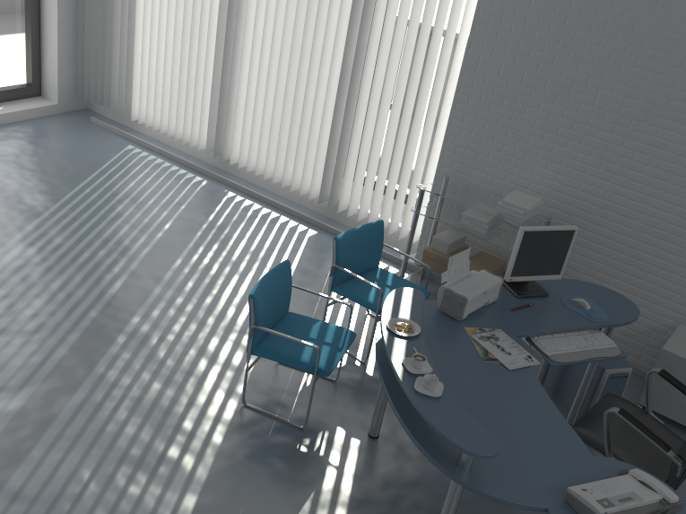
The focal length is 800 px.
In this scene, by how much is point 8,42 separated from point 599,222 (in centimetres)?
574

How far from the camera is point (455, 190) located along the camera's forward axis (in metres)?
5.56

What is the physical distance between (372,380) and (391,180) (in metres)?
1.96

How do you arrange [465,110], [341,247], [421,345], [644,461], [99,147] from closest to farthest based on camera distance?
[421,345] → [644,461] → [341,247] → [465,110] → [99,147]

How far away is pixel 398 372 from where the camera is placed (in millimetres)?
3388

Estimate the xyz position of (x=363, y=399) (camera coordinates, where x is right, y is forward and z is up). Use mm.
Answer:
(121, 4670, -839)

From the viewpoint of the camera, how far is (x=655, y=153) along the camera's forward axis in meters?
5.02

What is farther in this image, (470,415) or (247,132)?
(247,132)

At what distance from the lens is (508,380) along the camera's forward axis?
3739 millimetres

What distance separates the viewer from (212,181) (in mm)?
7141

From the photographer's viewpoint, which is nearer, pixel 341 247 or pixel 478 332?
pixel 478 332

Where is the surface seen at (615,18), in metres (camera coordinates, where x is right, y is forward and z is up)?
(1.63, 4.92, 1.43)

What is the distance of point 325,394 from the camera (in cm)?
465

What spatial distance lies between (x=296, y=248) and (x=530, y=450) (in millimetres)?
3271

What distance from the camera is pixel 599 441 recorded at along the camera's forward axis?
3964 millimetres

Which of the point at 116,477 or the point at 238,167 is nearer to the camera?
the point at 116,477

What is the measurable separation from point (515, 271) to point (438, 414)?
58.3 inches

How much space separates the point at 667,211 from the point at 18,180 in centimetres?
492

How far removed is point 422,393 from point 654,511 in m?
0.95

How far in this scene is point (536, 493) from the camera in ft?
10.1

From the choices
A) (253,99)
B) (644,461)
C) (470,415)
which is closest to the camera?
(470,415)

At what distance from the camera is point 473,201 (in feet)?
17.8

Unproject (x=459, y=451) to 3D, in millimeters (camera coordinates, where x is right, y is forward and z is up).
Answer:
(470, 3218, -786)
